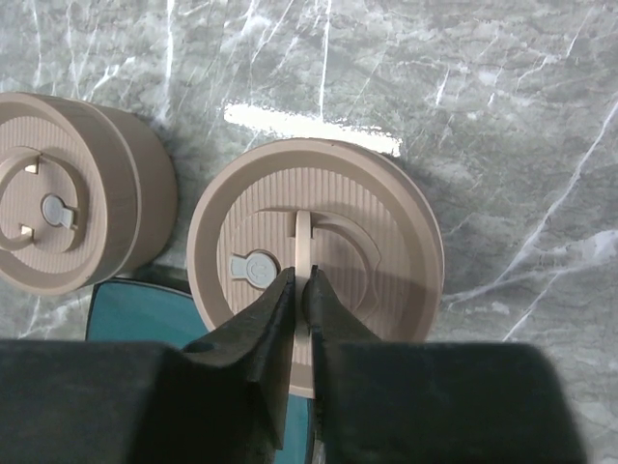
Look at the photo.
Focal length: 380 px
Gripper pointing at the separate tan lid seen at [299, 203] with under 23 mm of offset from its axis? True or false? true
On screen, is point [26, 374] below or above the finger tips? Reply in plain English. Point [26, 374] appears below the finger tips in the picture.
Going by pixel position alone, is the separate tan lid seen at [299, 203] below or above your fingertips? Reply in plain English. The separate tan lid seen at [299, 203] appears above the fingertips in the 2D image.
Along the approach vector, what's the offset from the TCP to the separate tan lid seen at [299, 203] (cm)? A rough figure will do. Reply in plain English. The remaining forward travel before the fingers are even with the separate tan lid seen at [299, 203] is 3 cm.
